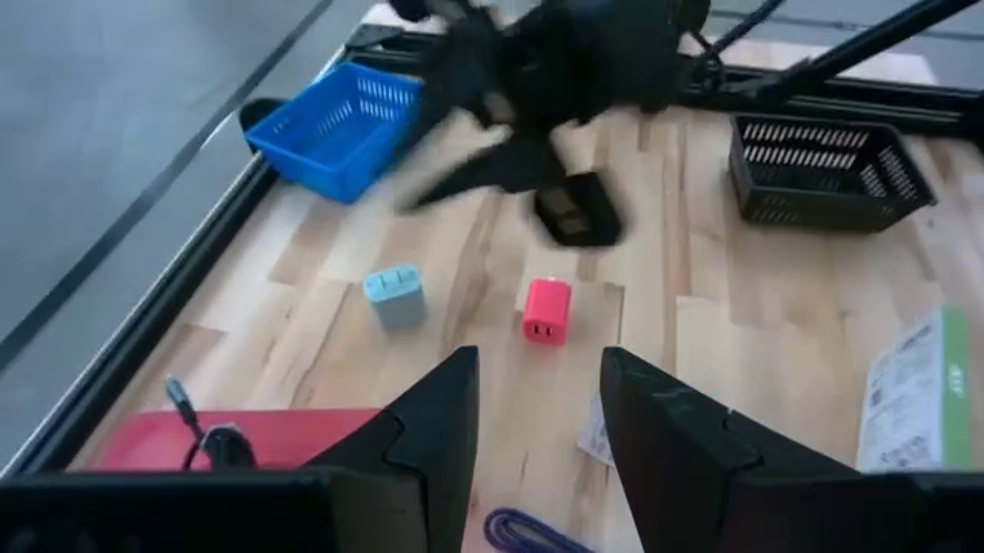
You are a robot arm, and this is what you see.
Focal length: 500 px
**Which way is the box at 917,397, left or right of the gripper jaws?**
right

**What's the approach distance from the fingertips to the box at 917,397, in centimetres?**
~15.7 centimetres

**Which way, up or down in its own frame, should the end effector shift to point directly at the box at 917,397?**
down

